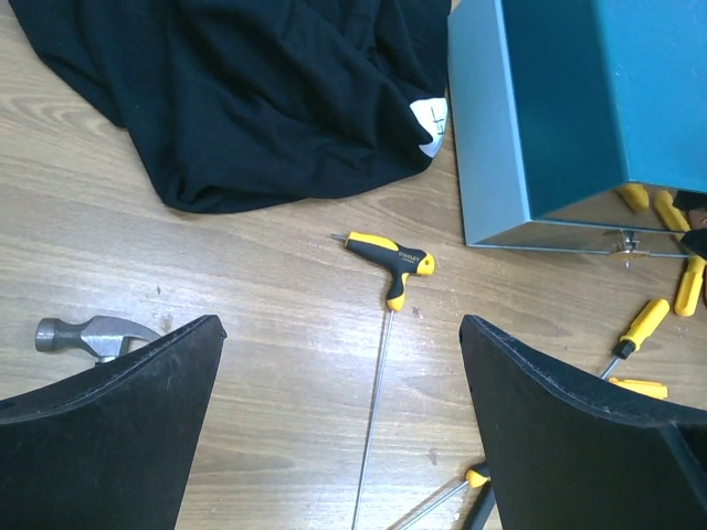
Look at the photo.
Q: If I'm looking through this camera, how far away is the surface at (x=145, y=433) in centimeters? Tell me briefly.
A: The depth of the surface at (x=145, y=433) is 9.8 cm.
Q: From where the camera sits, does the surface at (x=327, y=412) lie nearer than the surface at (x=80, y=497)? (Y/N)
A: N
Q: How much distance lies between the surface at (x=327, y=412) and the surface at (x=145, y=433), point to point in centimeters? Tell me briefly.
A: The surface at (x=145, y=433) lies at a distance from the surface at (x=327, y=412) of about 23.4 cm.
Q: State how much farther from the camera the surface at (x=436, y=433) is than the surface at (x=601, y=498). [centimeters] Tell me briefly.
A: In this image, the surface at (x=436, y=433) is behind the surface at (x=601, y=498) by roughly 28.6 cm.
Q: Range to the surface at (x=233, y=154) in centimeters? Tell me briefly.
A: The estimated depth of the surface at (x=233, y=154) from the camera is 28.9 cm.
